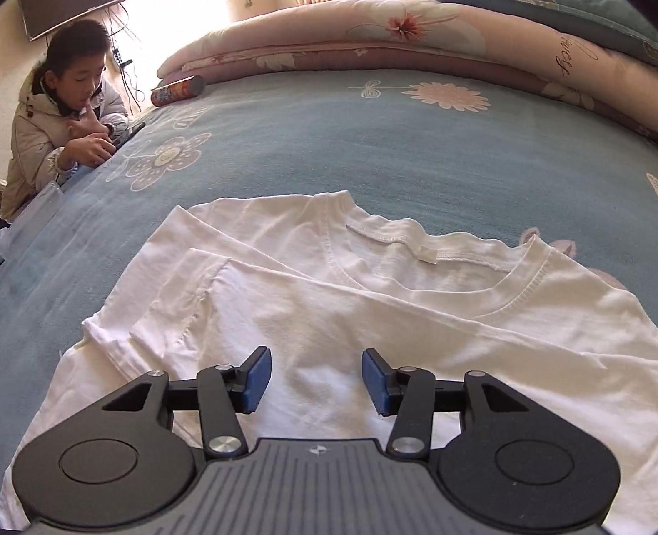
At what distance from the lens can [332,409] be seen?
15.0 centimetres

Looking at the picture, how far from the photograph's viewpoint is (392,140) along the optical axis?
1.107 feet

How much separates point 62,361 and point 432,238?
328mm

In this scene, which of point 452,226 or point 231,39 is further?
point 231,39

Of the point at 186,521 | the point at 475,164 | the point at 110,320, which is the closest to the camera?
the point at 186,521

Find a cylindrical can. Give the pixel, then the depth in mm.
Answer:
(178, 92), 749 mm

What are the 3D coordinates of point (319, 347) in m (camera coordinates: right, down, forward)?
(-0.006, 0.046, 0.176)

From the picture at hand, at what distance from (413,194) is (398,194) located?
1.3 centimetres

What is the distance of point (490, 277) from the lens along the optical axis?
18.7 centimetres

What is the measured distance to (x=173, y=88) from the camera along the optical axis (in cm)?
75.3

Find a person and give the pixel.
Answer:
(58, 118)

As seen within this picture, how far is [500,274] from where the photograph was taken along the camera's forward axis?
0.613ft

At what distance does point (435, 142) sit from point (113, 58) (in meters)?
1.765

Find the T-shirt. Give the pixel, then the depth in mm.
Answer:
[369, 330], 178 mm

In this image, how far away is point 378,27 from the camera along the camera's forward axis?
20.37 inches

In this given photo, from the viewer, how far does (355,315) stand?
186 millimetres

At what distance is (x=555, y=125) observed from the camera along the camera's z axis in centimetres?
35.0

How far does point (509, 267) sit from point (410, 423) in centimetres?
16.9

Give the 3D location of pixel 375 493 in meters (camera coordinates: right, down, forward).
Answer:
(0.008, 0.038, 0.043)

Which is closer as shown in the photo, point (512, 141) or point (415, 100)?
point (512, 141)
